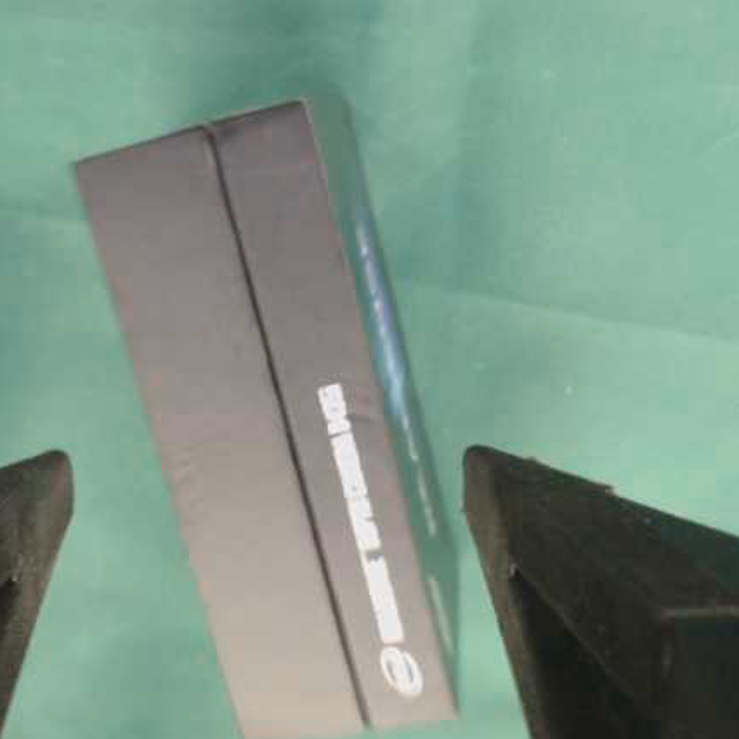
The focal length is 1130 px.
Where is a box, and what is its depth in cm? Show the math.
Position in the image: (235, 240)
Edge pixels: (207, 125), (358, 730)
Size in pixels = sqrt((358 - 207)^2 + (730 - 125)^2) = 624 px
True size ≈ 14.0 cm
Depth = focal length * true size / size in pixels = 1130 * 14.0 / 624 = 25.4 cm
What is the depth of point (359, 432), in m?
0.242
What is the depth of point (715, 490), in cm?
32.4
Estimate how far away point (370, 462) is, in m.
0.243
